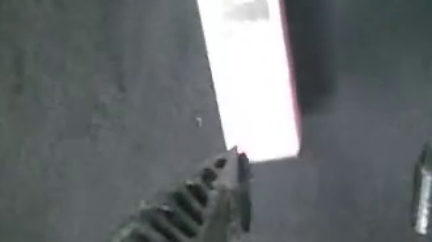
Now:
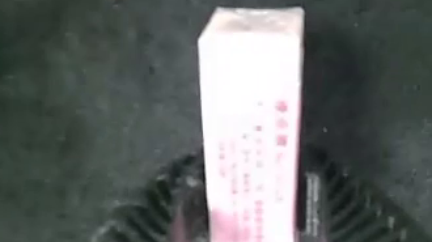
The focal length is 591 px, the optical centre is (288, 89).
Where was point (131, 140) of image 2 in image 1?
[28, 155]
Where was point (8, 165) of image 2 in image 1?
out of view
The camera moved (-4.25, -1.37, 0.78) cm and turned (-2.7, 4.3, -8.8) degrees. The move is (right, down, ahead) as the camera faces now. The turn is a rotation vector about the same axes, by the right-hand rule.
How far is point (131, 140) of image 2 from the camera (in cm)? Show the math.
Same point in image 1: (28, 155)
Lens distortion: small
With the camera's turn undone = (28, 155) rotated by (2.7, -4.3, 8.8) degrees = (-31, 84)
Parallax in x = -31 − 131 = -162 px
Pixels from centre = -31 − 288 = -319 px
Depth = (focal length × move right − pixels from centre × move ahead) ÷ parallax = (591 × (-4.25) − (-319) × 0.78) ÷ (-162) = (-2511.75 − (-248.82)) ÷ (-162) = -2262.93 ÷ (-162) = 14.0 cm
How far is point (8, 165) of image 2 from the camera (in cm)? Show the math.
Same point in image 1: out of view, so can't triangulate
Depth by eye ≈ 14.6 cm
